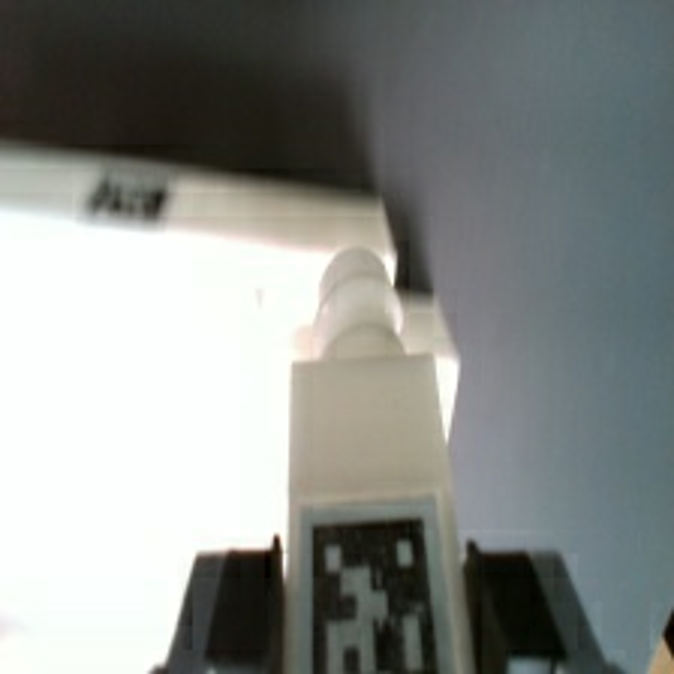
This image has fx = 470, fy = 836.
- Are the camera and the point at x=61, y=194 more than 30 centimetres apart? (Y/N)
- N.
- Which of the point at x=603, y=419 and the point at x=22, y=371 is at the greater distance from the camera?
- The point at x=603, y=419.
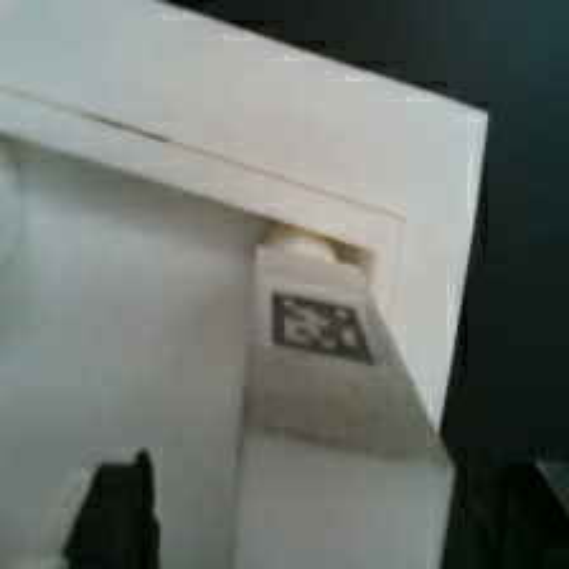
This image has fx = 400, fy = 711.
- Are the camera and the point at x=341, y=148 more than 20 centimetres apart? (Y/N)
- N.
